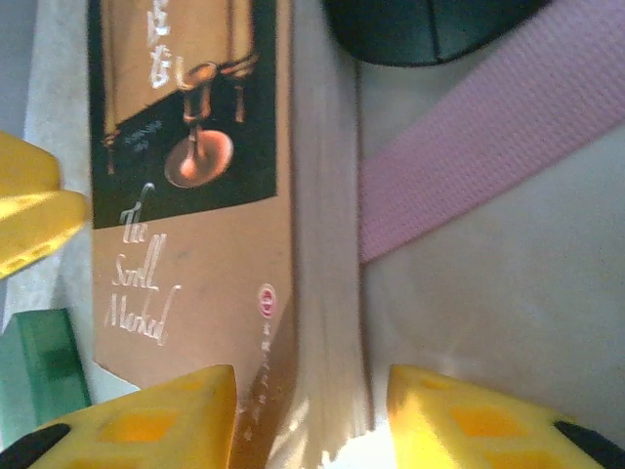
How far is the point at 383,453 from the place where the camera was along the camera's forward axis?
10.0 centimetres

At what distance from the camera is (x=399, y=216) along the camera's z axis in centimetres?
9.6

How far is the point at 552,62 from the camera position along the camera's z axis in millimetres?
74

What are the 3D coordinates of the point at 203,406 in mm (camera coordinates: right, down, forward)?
(-20, 30, 69)

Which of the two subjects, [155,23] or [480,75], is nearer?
[480,75]

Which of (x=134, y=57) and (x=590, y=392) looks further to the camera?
(x=134, y=57)

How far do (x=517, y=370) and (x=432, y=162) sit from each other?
4.9 cm

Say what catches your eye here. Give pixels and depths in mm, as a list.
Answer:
- pink bag strap (469, 147): 85 mm
- book (195, 147): 120 mm

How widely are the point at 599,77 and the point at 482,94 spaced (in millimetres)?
20

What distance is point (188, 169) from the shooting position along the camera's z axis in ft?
0.40

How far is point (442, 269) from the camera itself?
3.54 inches

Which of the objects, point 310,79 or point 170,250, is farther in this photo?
point 170,250

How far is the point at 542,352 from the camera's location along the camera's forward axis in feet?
0.25

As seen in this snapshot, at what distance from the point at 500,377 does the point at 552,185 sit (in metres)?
0.04

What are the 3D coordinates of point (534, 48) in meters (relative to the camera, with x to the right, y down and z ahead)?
(0.044, -0.038, 0.076)

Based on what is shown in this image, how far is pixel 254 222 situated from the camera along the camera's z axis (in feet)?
0.32

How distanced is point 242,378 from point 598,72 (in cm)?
10.0

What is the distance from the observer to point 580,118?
2.83 inches
